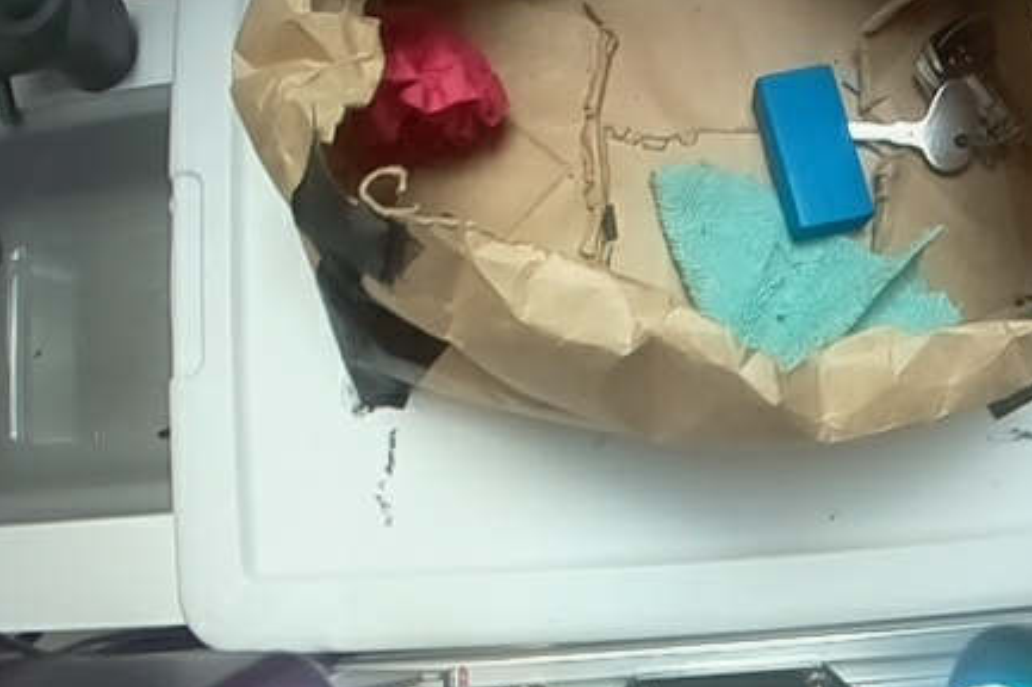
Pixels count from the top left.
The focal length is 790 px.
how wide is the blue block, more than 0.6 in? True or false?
true
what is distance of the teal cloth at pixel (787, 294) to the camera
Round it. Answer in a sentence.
Along the camera's viewing axis, the teal cloth at pixel (787, 294) is 11 in out.
